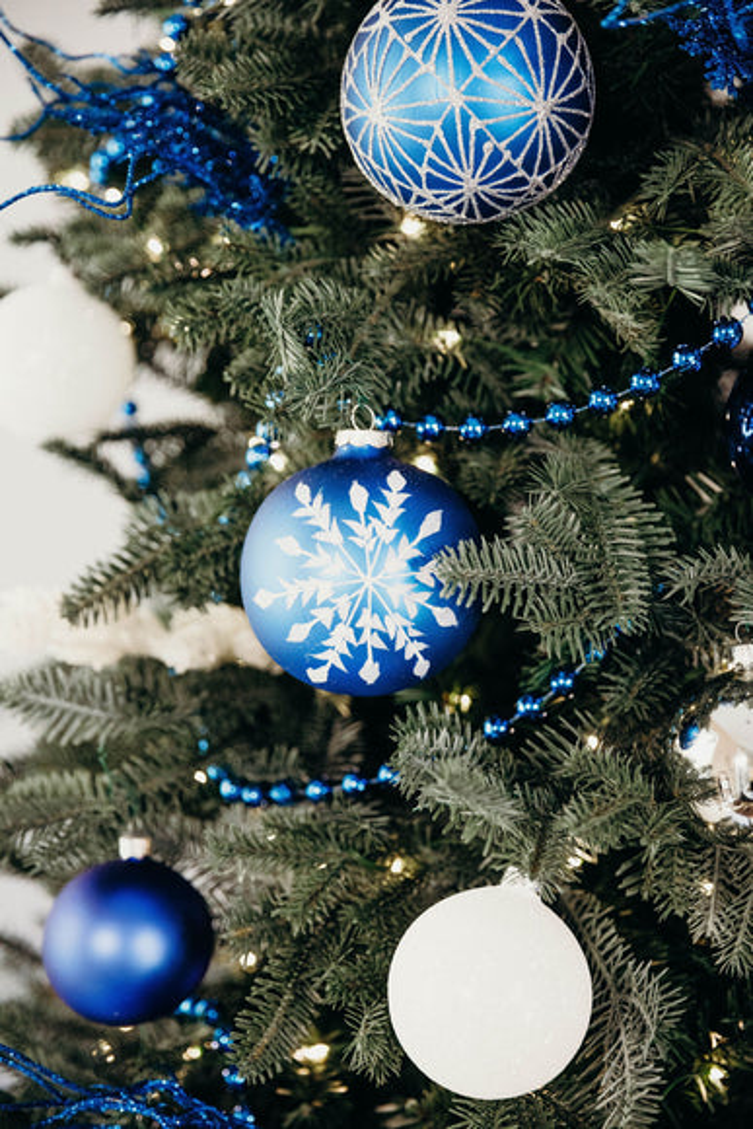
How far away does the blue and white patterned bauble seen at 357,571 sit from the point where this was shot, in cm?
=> The depth is 46.8 cm.
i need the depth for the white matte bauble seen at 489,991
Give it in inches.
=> I'd estimate 17.1 in.
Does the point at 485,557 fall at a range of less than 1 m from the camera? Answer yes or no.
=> Yes
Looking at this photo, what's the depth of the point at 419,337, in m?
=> The depth is 0.551 m.
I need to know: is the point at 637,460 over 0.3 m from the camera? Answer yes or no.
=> Yes
